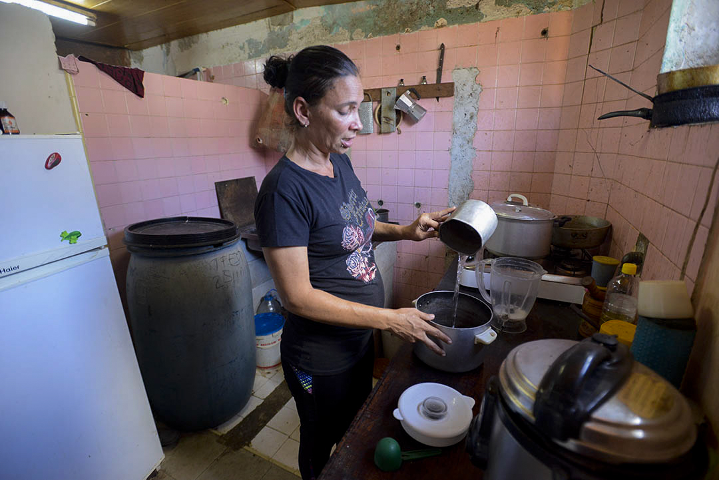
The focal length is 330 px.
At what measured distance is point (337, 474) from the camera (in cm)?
62

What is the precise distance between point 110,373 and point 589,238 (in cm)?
201

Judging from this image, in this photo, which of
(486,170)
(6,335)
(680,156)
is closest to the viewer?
(680,156)

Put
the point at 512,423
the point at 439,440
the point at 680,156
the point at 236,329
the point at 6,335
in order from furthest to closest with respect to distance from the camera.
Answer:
the point at 236,329 > the point at 6,335 > the point at 680,156 > the point at 439,440 > the point at 512,423

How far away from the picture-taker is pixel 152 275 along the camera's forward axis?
1.53 meters

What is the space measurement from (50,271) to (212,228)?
0.75 m

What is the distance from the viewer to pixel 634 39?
1503mm

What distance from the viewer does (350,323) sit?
0.83 metres

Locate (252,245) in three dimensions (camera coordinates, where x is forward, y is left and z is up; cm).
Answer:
(230, 74, -4)

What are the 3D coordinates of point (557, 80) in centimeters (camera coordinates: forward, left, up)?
(199, -118, 95)

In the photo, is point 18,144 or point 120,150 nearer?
point 18,144

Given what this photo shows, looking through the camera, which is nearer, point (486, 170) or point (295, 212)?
point (295, 212)

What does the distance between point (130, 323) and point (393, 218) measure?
1845 millimetres

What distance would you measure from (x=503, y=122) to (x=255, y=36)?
2.05 metres

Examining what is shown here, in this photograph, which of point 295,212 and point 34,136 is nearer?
point 295,212

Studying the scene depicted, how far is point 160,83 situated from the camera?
83.1 inches

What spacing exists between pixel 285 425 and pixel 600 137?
2.25 m

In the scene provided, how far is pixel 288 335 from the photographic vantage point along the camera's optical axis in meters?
1.06

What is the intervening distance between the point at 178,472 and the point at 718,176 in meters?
2.17

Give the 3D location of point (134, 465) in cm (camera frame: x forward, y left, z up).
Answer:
(143, 96, -96)

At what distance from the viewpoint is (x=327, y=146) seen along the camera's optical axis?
36.9 inches

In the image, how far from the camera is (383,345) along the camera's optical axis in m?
2.32

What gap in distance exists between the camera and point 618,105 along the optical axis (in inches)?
63.1
